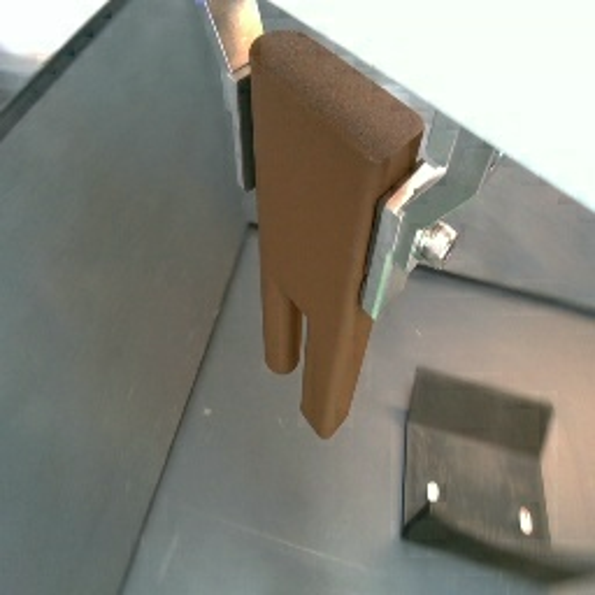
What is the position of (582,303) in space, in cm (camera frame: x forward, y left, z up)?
(40.0, -32.3, -0.3)

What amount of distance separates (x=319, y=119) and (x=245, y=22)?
1.82 inches

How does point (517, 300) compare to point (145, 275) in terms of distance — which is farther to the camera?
point (517, 300)

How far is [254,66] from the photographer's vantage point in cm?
12.6

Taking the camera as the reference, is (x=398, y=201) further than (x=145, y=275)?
No

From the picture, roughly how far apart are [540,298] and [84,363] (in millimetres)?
466

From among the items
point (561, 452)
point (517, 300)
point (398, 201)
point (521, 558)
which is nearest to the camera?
point (398, 201)

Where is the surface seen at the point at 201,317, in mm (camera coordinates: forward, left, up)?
(376, 92, -14)

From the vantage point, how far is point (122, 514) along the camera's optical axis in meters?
0.286

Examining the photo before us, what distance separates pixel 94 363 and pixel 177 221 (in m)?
0.135

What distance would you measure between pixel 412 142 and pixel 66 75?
0.332 metres

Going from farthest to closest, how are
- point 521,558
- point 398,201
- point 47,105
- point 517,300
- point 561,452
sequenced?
point 517,300, point 561,452, point 47,105, point 521,558, point 398,201

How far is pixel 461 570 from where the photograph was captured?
0.959 ft

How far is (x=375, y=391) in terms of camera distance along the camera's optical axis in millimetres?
362

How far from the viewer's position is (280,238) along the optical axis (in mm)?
159

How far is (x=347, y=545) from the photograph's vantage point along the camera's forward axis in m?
0.300

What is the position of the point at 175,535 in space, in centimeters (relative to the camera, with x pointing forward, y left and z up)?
(30.1, 9.6, -14.8)

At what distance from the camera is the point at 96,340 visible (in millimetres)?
294

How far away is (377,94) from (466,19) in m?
0.047

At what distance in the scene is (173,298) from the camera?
0.354 metres

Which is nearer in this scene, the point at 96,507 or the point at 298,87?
the point at 298,87

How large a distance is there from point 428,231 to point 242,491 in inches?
10.61

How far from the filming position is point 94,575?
0.868ft
